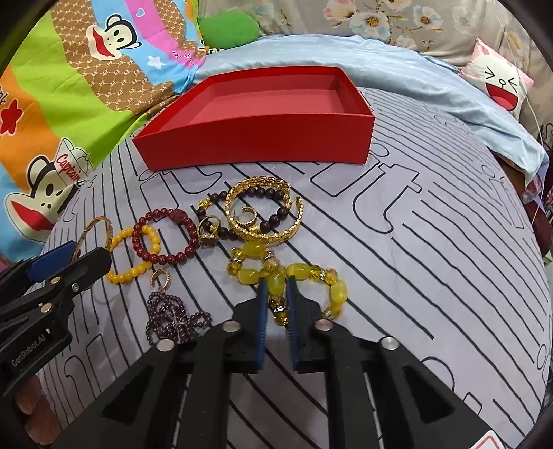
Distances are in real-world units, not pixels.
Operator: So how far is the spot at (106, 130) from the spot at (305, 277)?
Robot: approximately 46.5cm
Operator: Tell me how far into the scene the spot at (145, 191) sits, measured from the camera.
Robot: approximately 19.9cm
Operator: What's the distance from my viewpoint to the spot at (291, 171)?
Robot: approximately 18.5cm
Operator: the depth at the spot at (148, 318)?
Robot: approximately 12.2cm
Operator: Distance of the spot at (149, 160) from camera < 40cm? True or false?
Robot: true
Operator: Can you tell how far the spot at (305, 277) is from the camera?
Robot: approximately 12.8cm
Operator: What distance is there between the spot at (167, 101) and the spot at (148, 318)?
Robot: approximately 51.4cm
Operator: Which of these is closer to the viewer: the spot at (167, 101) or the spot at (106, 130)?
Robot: the spot at (106, 130)
